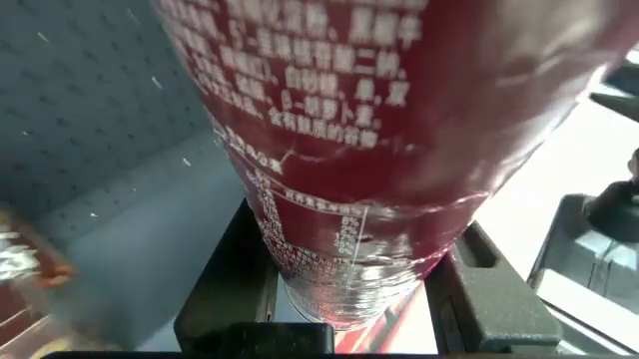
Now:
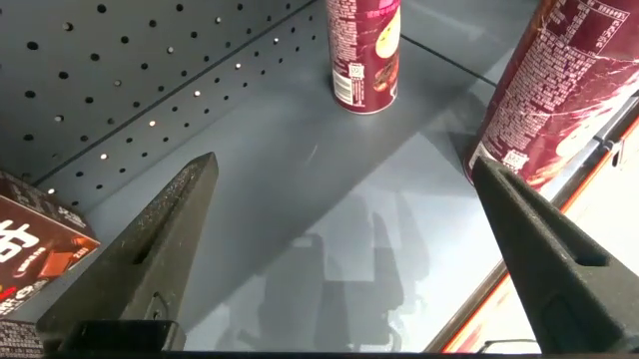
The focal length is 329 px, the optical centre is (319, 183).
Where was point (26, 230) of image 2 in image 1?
[28, 254]
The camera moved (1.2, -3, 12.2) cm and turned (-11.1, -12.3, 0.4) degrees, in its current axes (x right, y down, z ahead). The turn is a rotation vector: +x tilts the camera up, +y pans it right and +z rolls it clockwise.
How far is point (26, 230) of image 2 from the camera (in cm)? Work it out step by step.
Same point in image 1: (28, 254)
Lens distortion: small
Corrected for the turn = (28, 254) rotated by (11.1, 12.3, -0.4) degrees = (140, 185)
Parallax in x = 140 - 26 = 114 px
Pixels from centre = 140 - 319 = -179 px
Depth = (focal length * move right - pixels from centre * move ahead) / parallax = (329 * 1.2 - (-179) * 12.2) / 114 = (394.8 - (-2183.8)) / 114 = 2578.6 / 114 = 22.6 cm
